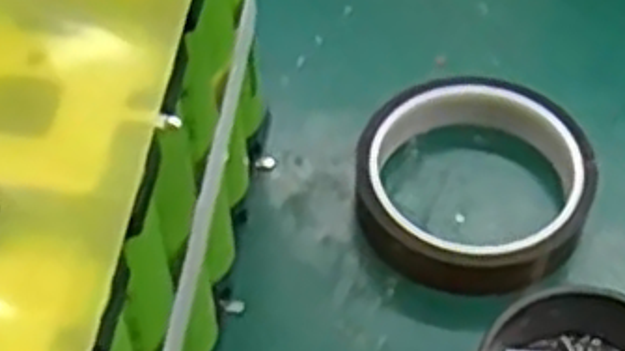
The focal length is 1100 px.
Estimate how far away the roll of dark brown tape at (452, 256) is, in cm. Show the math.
Endpoints: (354, 185), (597, 185)
Actual size ≈ 9.6 cm
Size in the image = 597 - 354 = 243 px
Distance = focal length * actual size / size in the image = 1100 * 9.6 / 243 = 43.5 cm
